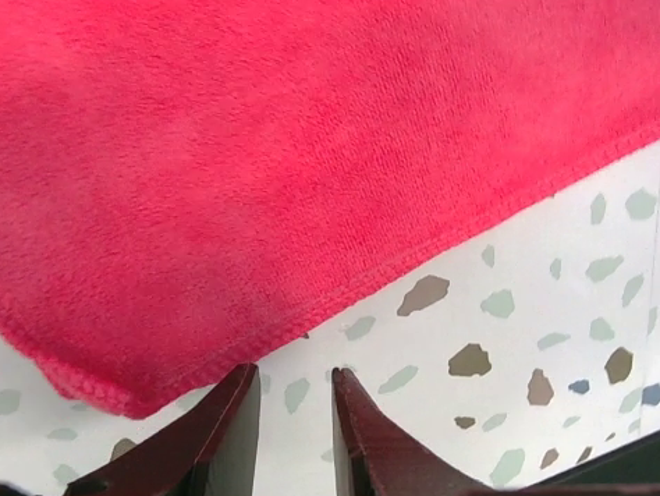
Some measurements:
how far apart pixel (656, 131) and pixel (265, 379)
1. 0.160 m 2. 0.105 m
1
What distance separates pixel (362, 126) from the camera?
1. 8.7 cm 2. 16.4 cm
2
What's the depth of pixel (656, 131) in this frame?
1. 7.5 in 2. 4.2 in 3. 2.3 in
1
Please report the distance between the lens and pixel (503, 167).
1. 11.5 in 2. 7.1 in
2
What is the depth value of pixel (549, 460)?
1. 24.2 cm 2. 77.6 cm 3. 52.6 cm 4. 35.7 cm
1
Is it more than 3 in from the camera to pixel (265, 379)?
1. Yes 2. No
1
